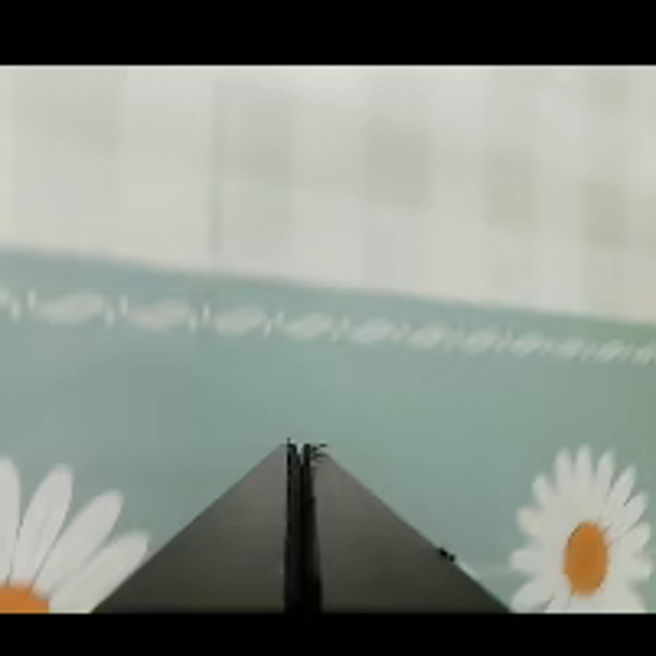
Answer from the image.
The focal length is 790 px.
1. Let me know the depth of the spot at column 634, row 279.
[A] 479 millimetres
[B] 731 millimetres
A
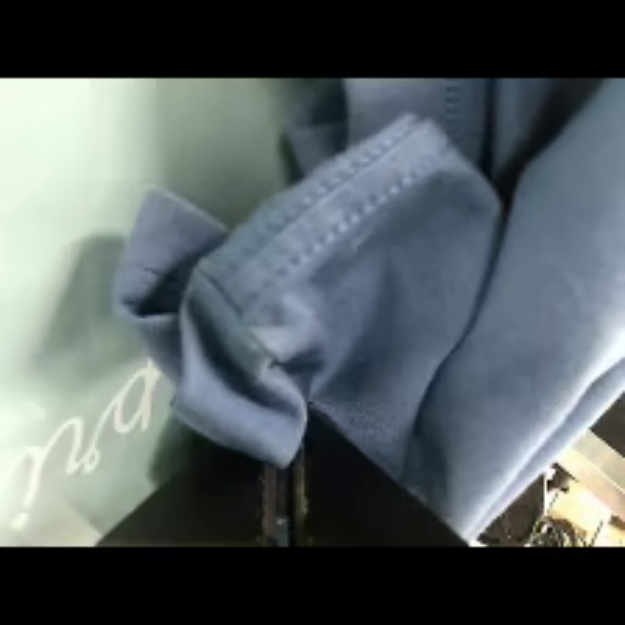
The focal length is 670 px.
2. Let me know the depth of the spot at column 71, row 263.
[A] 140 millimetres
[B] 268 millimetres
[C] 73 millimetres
A
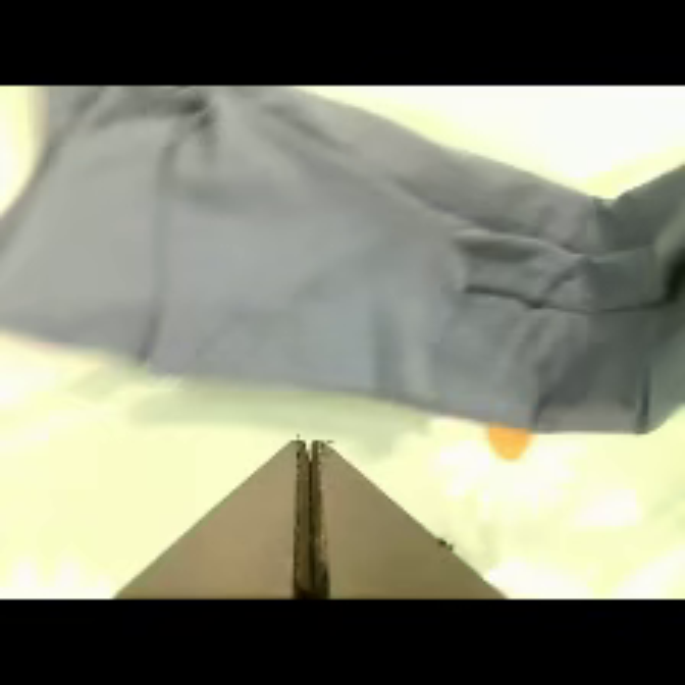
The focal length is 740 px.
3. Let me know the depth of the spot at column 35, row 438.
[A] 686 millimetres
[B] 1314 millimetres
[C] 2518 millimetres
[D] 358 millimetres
D
